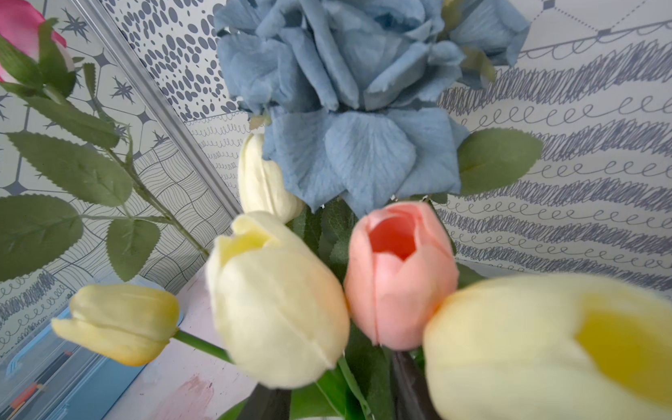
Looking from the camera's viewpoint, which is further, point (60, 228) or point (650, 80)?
point (650, 80)

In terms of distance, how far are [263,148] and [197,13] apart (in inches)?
15.70

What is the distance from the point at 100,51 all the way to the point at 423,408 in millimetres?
733

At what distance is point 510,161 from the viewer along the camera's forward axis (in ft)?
0.454

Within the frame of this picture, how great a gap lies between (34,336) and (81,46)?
485mm

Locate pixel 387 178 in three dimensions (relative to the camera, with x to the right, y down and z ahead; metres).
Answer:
(0.020, -0.011, 0.104)

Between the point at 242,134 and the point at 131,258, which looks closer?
the point at 131,258

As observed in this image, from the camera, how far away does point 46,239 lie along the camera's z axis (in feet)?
0.550

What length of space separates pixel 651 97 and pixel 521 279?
268mm

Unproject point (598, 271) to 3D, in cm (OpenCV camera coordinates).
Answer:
(31.4, 6.9, 32.4)

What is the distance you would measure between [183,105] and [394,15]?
0.593 metres

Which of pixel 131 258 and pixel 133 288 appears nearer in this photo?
pixel 133 288

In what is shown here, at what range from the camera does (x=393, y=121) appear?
0.117 m

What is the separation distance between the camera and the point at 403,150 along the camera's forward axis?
10.6 centimetres

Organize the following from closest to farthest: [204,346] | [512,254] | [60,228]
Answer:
[204,346], [60,228], [512,254]

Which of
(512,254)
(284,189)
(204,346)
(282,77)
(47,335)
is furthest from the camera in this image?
(47,335)

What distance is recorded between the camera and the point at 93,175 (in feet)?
0.546

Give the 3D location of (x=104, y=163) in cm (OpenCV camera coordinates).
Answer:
(-14.2, -2.7, 16.7)

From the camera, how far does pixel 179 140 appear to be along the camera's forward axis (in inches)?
24.69

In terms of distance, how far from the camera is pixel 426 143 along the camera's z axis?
115mm

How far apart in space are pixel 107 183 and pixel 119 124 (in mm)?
504

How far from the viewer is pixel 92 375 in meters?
0.417

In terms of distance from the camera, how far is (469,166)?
5.96 inches
